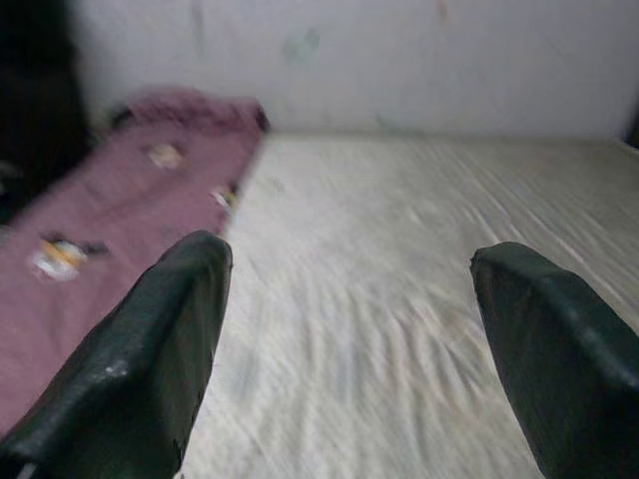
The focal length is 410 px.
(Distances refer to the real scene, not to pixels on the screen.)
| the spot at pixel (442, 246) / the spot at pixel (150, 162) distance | 30.5 inches. |
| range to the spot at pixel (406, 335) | 24.5 inches. |
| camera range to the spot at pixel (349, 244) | 32.5 inches. |
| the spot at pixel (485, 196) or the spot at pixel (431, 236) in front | The spot at pixel (431, 236). |
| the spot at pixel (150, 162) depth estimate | 42.4 inches. |
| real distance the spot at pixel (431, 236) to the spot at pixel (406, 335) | 11.7 inches. |
